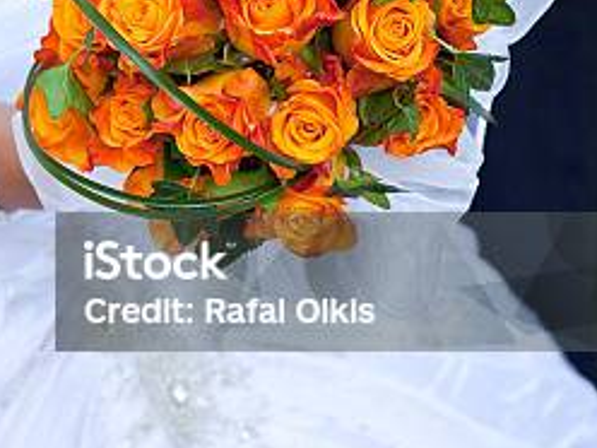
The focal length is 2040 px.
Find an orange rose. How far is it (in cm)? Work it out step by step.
Position in the image: (273, 8)
Edges: (220, 3), (338, 13)
Apparent span = √((338 - 220)² + (13 - 3)²) = 118 px
Actual span ≈ 5.1 cm
Depth = focal length · actual span / apparent span = 2040 · 5.1 / 118 = 88.2 cm
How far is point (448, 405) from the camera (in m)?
1.227
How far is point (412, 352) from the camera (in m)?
1.252
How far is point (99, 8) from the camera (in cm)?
88.4
